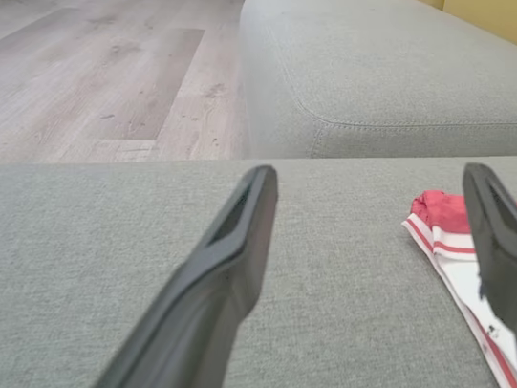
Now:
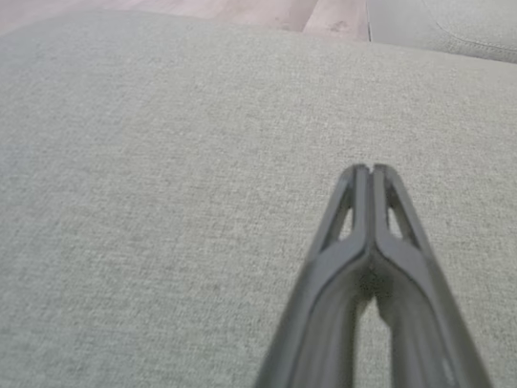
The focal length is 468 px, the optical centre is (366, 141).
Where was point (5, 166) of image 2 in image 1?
out of view
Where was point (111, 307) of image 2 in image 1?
out of view
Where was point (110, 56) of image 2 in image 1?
out of view
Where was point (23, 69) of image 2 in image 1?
out of view
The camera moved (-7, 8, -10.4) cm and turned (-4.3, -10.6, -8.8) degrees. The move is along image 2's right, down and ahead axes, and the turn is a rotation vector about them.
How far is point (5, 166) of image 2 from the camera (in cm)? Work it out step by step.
In image 1: out of view, so can't triangulate
Depth by eye ≈ 22.3 cm
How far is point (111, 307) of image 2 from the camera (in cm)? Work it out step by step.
In image 1: out of view, so can't triangulate
Depth by eye ≈ 16.9 cm
